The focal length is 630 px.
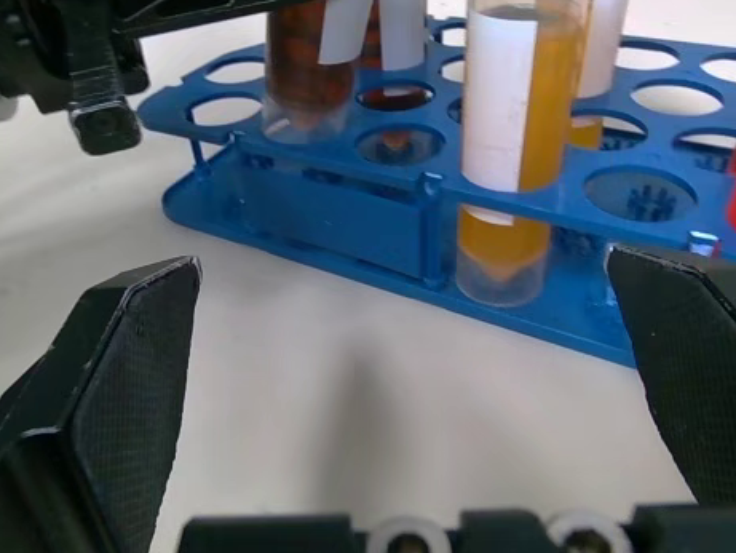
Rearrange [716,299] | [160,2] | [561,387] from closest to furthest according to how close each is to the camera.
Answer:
[716,299] < [160,2] < [561,387]

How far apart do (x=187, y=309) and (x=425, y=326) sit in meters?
0.10

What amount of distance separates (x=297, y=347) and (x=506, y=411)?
6.1 centimetres

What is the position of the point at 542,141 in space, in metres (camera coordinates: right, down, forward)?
(0.044, -0.034, 0.159)

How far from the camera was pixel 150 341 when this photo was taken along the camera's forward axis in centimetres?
8.1

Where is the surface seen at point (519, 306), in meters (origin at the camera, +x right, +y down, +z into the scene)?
(0.044, 0.009, 0.186)

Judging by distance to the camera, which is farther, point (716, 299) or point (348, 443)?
point (348, 443)

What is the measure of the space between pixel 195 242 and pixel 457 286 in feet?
0.31

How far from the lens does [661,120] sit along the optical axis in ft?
0.64

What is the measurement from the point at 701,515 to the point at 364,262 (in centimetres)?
16.1

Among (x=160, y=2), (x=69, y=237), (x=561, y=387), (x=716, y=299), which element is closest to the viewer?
(x=716, y=299)

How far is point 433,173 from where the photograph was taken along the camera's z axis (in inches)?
6.82

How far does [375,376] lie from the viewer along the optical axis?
17.4cm

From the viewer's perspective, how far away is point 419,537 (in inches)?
2.02

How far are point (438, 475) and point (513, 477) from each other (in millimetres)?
17

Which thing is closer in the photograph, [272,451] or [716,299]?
[716,299]

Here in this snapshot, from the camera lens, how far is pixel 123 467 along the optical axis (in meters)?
0.07

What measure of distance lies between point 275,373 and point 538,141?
0.305 feet

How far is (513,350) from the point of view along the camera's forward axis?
17.9 centimetres

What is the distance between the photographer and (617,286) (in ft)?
0.34

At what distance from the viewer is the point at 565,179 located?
6.70 inches

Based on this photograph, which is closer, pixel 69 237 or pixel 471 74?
pixel 471 74

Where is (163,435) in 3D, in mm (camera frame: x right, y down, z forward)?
(-27, 21, 82)
